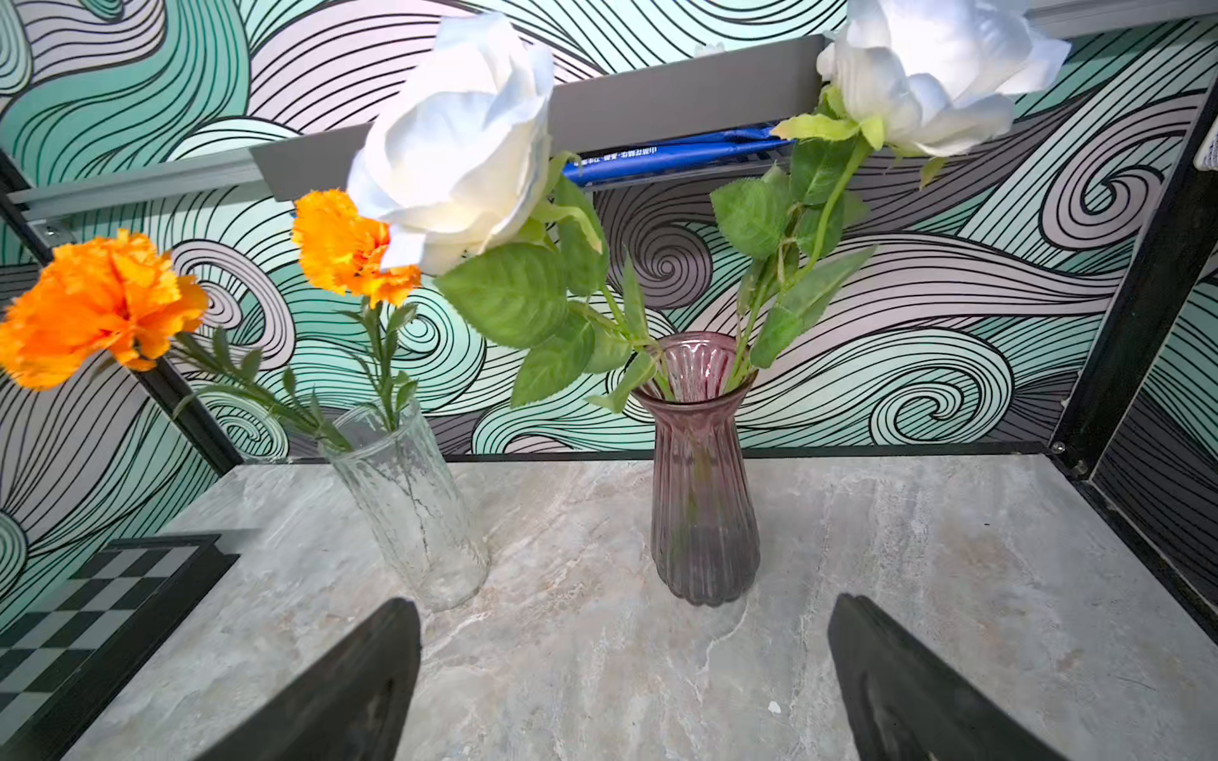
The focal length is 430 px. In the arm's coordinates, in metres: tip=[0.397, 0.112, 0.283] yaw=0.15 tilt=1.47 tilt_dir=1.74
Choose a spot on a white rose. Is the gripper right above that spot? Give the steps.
White rose: at (450, 162)
Going straight down, the gripper lands: below the picture
Offset right in the picture: about -0.042 m
Offset up in the picture: about 0.096 m
Picture right, in the arm's axes = (cos(yaw), sin(yaw)) = (cos(0.15), sin(0.15)) = (0.989, 0.149)
Picture up, in the arm's axes = (-sin(yaw), cos(yaw)) = (-0.149, 0.989)
Move = offset right * picture right + offset up * picture up = -0.042 * (0.989, 0.149) + 0.096 * (-0.149, 0.989) = (-0.056, 0.089) m
Goal = tip + move = (0.397, 0.112) + (-0.056, 0.089) = (0.341, 0.201) m
Distance to move = sqrt((-0.056)^2 + 0.089^2) = 0.105 m
Lined up (within 0.02 m)? 0.105 >= 0.02, so no
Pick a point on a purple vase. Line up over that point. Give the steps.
Purple vase: at (704, 521)
Going straight down, the gripper lands: below the picture
Offset right in the picture: about 0.036 m
Offset up in the picture: about 0.180 m
Picture right, in the arm's axes = (cos(yaw), sin(yaw)) = (cos(0.15), sin(0.15)) = (0.989, 0.149)
Picture up, in the arm's axes = (-sin(yaw), cos(yaw)) = (-0.149, 0.989)
Move = offset right * picture right + offset up * picture up = 0.036 * (0.989, 0.149) + 0.180 * (-0.149, 0.989) = (0.009, 0.183) m
Goal = tip + move = (0.397, 0.112) + (0.009, 0.183) = (0.406, 0.295) m
Distance to move = sqrt(0.009^2 + 0.183^2) = 0.183 m
Lined up before the move (within 0.02 m)? 0.183 >= 0.02, so no
